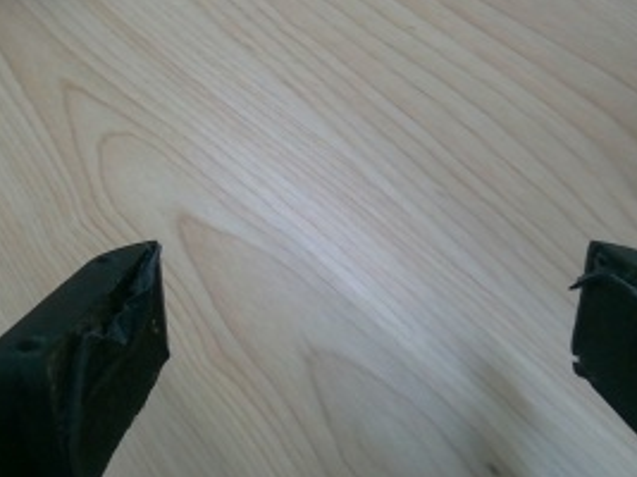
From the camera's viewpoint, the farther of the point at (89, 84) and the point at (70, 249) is the point at (89, 84).
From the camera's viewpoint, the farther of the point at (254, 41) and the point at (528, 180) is the point at (254, 41).
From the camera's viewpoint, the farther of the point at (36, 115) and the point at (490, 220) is the point at (36, 115).
